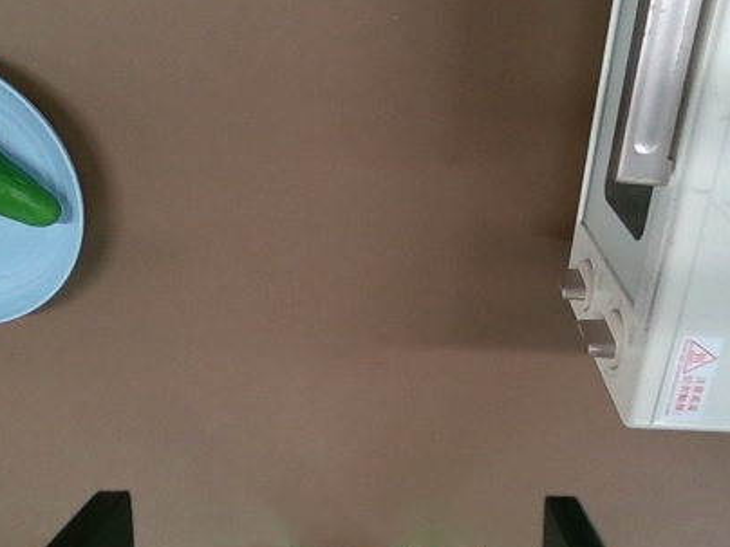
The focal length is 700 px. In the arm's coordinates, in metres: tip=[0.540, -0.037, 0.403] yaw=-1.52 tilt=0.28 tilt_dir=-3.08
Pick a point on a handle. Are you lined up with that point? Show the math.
Handle: pixel (676, 42)
Where the gripper would land: (379, 114)
Offset right in the image: about 0.143 m
Offset up in the image: about 0.072 m
Image right, in the arm's axes = (cos(yaw), sin(yaw)) = (cos(-1.52), sin(-1.52)) = (0.051, -0.999)
Image up, in the arm's axes = (-sin(yaw), cos(yaw)) = (0.999, 0.051)
Move = offset right * image right + offset up * image up = 0.143 * (0.051, -0.999) + 0.072 * (0.999, 0.051) = (0.079, -0.139) m
Target = tip + move = (0.540, -0.037) + (0.079, -0.139) = (0.619, -0.176) m
Length of the move = sqrt(0.079^2 + (-0.139)^2) = 0.160 m
Lined up (within 0.02 m)? 0.160 >= 0.02, so no
